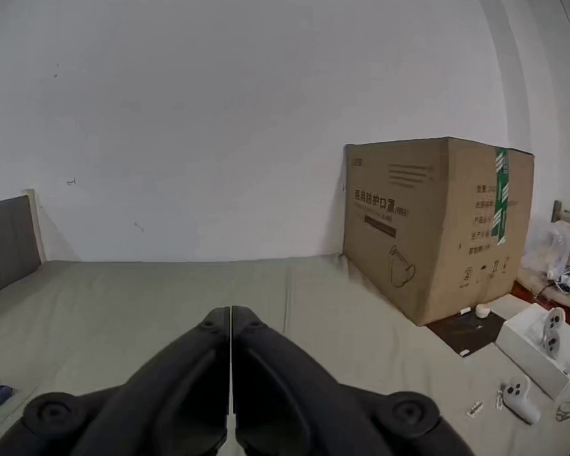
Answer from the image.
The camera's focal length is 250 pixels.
In this image, the depth of point 56,293 is roughly 63.5cm.
Point 132,207 has a depth from the camera of 95.5cm.
Comparing point 117,240 with point 130,293, the nearer to the camera is point 130,293.
Measured from the camera, point 351,100 is 103.8cm away.
The range from the camera to point 5,232 is 59.6cm.
distance from point 287,121 to point 5,232 is roughly 133.8cm
Straight-line distance, point 117,240 to point 132,207: 18.1cm.
